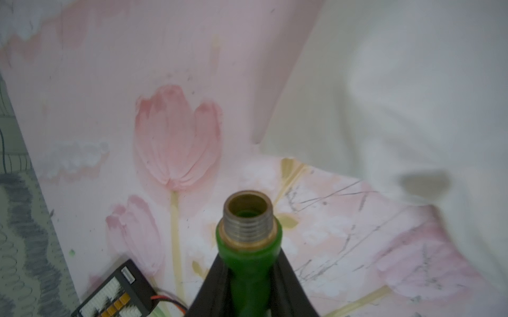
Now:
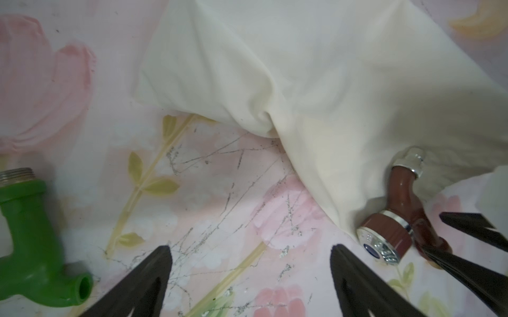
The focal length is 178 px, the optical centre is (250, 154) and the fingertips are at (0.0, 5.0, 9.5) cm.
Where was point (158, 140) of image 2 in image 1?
[277, 182]
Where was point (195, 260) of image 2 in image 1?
[314, 286]
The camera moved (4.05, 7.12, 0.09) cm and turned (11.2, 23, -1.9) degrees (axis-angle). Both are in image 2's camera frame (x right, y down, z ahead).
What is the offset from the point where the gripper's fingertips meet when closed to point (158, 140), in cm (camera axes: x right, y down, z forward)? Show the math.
In image 1: (277, 182)
Lens distortion: small
With the camera's turn undone = (277, 182) rotated by (-11.2, -23, 1.9) degrees = (202, 221)
Disparity in y = 221 - 140 = 81 px
Pixels from centre = 221 - 154 = 67 px
Depth = (focal length * move down - pixels from centre * move ahead) / disparity = (178 * 7.12 - 67 * 0.09) / 81 = (1267.36 - 6.03) / 81 = 1261.33 / 81 = 15.6 cm
Right of the camera = (x - centre x) * depth / focal length = (158 - 250) * 15.6 / 178 = -8.1 cm
Down from the camera = (y - centre y) * depth / focal length = (140 - 154) * 15.6 / 178 = -1.2 cm
From the fingertips = (right, down, depth) - fingertips = (-8.1, -1.2, 15.6) - (0.0, 5.0, 9.5) = (-8.1, -6.2, 6.1) cm
Would the fingertips close on that exact spot? no
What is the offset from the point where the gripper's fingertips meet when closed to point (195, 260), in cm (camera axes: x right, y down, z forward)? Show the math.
In image 1: (314, 286)
Lens distortion: small
With the camera's turn undone = (314, 286) rotated by (-11.2, -23, 1.9) degrees = (239, 340)
Disparity in y = 340 - 260 = 80 px
Pixels from centre = 340 - 154 = 186 px
Depth = (focal length * move down - pixels from centre * move ahead) / disparity = (178 * 7.12 - 186 * 0.09) / 80 = (1267.36 - 16.74) / 80 = 1250.62 / 80 = 15.6 cm
Right of the camera ~ -4.8 cm
Down from the camera ~ 8.7 cm
From the fingertips = (right, down, depth) - fingertips = (-4.8, 8.7, 15.6) - (0.0, 5.0, 9.5) = (-4.8, 3.7, 6.1) cm
Would the fingertips close on that exact spot? no
